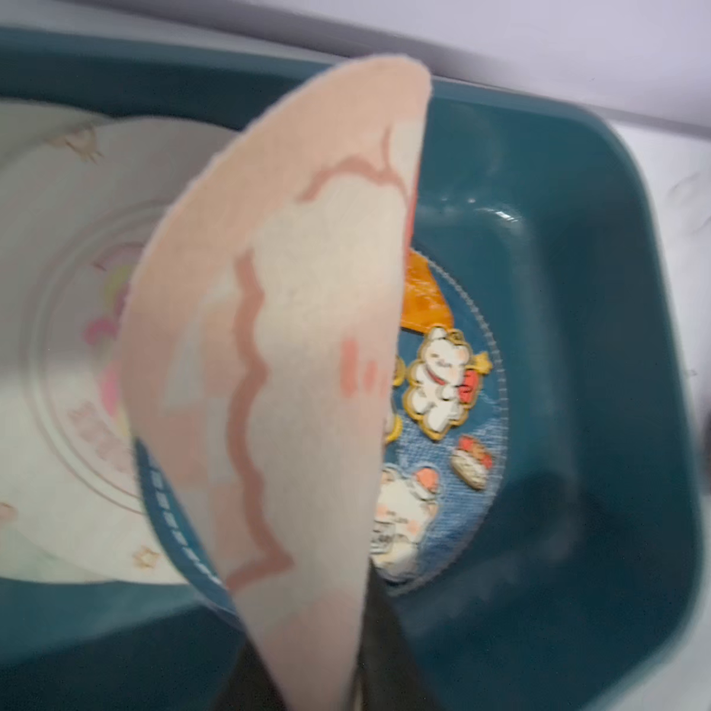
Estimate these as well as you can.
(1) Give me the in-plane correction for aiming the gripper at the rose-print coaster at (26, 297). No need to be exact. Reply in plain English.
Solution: Roughly 103 millimetres left and 43 millimetres up.
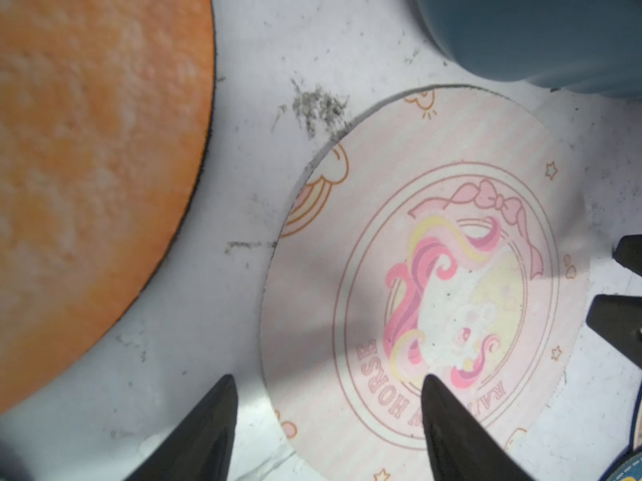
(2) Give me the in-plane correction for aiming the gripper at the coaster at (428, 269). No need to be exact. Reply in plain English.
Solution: Roughly 41 millimetres right and 23 millimetres up.
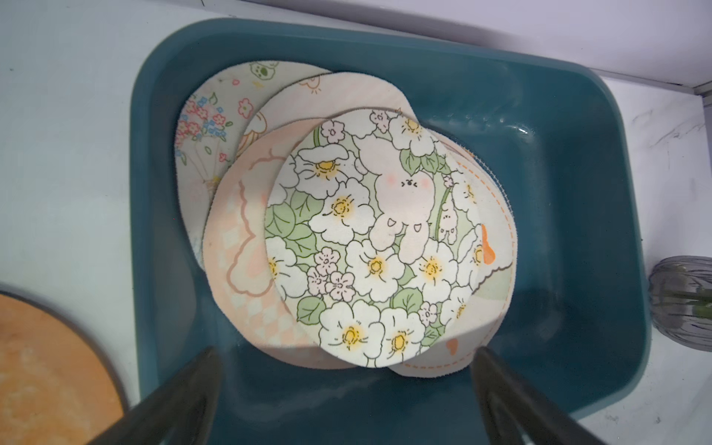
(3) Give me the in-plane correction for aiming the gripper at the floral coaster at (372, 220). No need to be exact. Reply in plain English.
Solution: Roughly 15 millimetres right and 1 millimetre up.
